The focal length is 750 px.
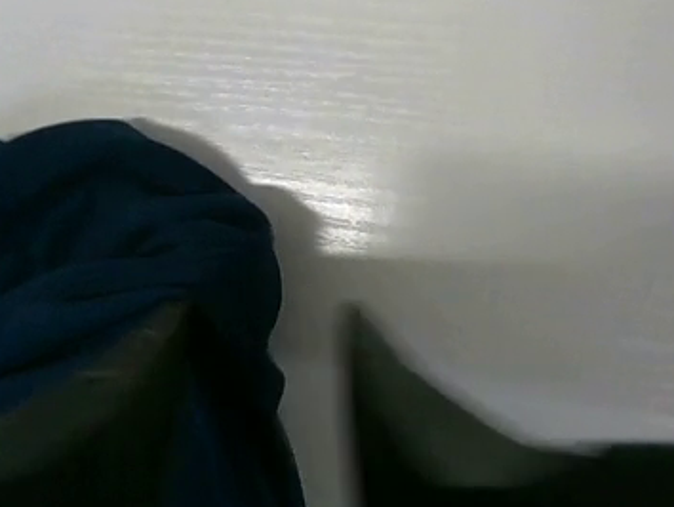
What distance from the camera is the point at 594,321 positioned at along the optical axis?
0.162 metres

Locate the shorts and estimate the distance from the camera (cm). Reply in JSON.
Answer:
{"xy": [48, 265], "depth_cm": 17.4}

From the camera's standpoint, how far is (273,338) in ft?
0.593

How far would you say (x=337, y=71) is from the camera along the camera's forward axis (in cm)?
17.0

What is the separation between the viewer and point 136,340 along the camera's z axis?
0.119 m

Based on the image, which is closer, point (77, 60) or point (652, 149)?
point (652, 149)

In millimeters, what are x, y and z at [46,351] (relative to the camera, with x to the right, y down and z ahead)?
(-66, 22, 166)

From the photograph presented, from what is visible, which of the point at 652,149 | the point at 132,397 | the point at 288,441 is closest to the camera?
the point at 132,397

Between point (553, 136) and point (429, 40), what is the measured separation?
34 mm

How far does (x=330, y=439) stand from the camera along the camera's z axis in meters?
0.180

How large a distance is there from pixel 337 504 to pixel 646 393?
0.243ft

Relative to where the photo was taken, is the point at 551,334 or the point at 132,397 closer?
the point at 132,397

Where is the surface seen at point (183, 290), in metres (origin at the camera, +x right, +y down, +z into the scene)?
(-0.032, 0.008, 0.155)

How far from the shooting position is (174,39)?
7.06 inches

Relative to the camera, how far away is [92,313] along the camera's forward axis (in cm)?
15.9

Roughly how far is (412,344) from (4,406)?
95 millimetres

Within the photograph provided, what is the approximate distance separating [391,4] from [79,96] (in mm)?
83

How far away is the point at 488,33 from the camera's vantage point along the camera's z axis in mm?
161
